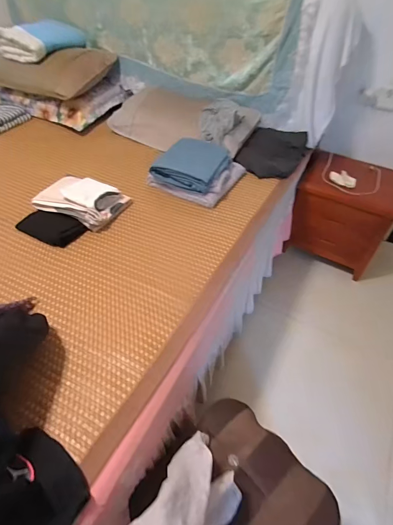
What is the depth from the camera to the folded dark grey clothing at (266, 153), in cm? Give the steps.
Edge pixels: (236, 154), (305, 154)
Physical size across the line of sight ≈ 31.9 cm
Size in the image = 305 − 236 = 69 px
Focal length ≈ 320 px
Depth = focal length × physical size ÷ size in the image = 320 × 31.9 ÷ 69 = 147.9 cm
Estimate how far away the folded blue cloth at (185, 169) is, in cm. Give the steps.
Edge pixels: (151, 165), (229, 165)
Physical size across the line of sight ≈ 31.9 cm
Size in the image = 229 − 151 = 78 px
Depth = focal length × physical size ÷ size in the image = 320 × 31.9 ÷ 78 = 130.9 cm
